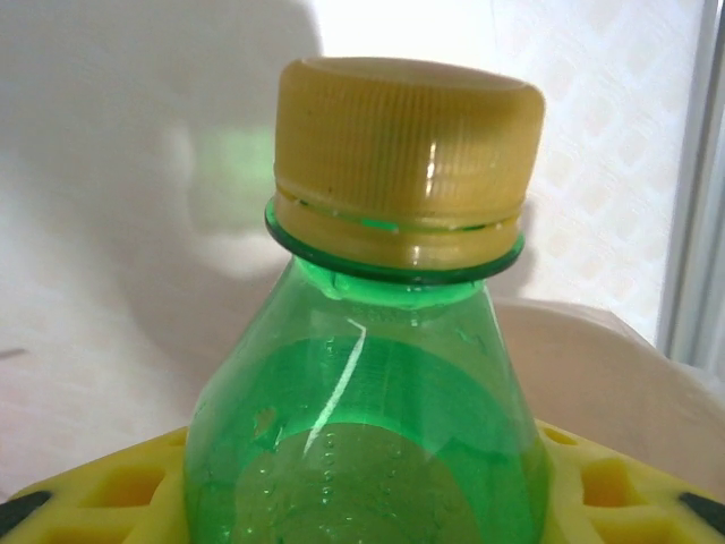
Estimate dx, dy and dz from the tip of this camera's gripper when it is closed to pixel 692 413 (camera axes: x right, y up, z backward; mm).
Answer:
(152, -27, -111)

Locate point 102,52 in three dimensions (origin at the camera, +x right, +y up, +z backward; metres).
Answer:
(-0.160, 0.137, -0.272)

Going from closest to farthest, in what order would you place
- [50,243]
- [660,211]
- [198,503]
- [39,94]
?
[198,503]
[39,94]
[50,243]
[660,211]

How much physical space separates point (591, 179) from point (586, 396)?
18.7 cm

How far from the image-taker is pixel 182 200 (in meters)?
0.328

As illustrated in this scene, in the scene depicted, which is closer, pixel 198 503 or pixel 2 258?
pixel 198 503

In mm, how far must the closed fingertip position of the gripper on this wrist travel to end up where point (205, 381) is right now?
366

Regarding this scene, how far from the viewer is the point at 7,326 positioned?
36.3cm

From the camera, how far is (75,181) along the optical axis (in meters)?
0.310

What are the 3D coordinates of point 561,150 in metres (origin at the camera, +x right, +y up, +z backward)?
(0.157, 0.099, -0.350)

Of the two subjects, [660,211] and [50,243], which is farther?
[660,211]

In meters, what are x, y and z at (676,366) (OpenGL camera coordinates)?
(0.152, -0.044, -0.213)

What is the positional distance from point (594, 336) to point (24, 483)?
1.846ft

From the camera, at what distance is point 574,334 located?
267 mm

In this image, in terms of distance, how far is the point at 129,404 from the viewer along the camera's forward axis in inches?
16.72

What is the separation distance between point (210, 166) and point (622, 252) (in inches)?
14.47

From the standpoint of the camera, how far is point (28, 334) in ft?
1.213

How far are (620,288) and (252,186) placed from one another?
359mm

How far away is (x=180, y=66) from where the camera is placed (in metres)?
0.282

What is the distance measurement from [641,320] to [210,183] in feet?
1.441

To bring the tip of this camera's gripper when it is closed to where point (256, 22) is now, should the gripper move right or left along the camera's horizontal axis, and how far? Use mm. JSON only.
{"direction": "left", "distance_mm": 66}

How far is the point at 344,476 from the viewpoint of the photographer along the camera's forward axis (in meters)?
0.065

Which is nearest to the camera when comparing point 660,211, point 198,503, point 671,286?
point 198,503

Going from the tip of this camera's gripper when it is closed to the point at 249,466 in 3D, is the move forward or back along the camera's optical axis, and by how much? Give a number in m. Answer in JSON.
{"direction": "back", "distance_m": 0.028}

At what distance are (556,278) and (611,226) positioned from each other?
0.213 feet

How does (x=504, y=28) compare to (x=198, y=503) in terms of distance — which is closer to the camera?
(x=198, y=503)

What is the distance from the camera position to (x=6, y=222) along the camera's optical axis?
0.318m
